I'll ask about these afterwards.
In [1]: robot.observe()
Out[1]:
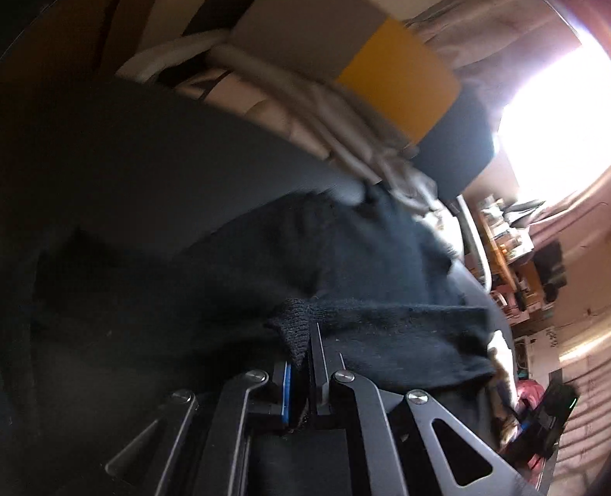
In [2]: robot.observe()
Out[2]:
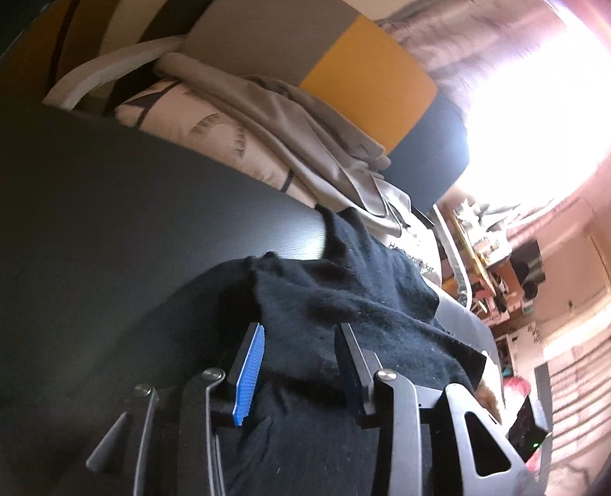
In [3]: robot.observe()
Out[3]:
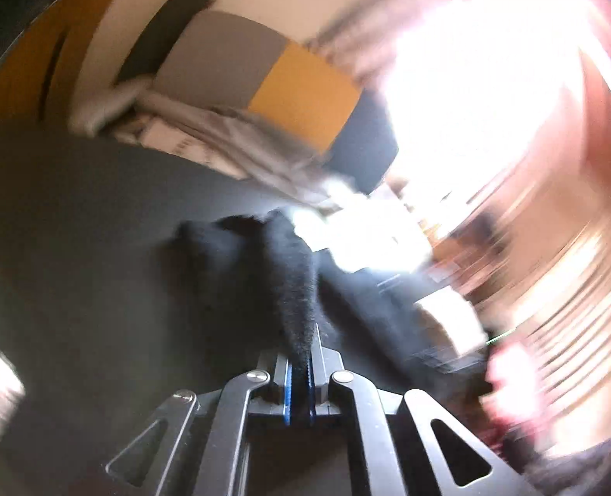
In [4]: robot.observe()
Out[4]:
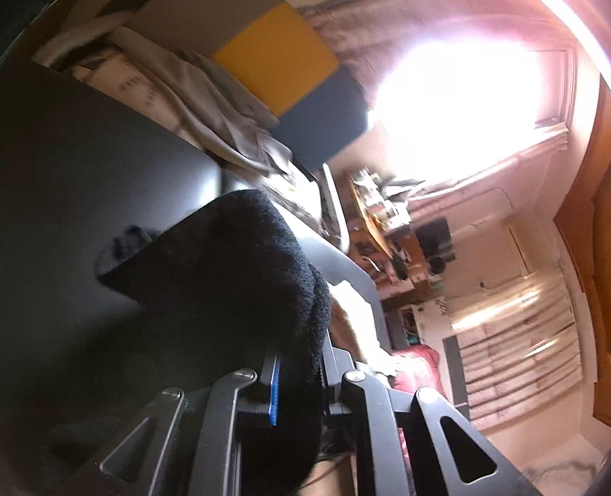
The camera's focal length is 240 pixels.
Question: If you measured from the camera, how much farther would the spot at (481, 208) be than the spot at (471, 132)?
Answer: Close to 1013 mm.

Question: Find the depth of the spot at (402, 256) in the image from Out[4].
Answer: 2143 mm or so.

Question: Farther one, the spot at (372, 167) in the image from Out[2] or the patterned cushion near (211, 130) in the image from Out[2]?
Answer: That's the spot at (372, 167) in the image from Out[2].

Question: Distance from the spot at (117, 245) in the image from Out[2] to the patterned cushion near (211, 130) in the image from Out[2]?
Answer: Just about 349 mm.

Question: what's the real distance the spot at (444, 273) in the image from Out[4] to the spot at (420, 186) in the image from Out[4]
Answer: 1870 mm or so.

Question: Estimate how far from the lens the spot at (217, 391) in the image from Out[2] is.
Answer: The camera is 67 mm from the spot at (217, 391) in the image from Out[2].

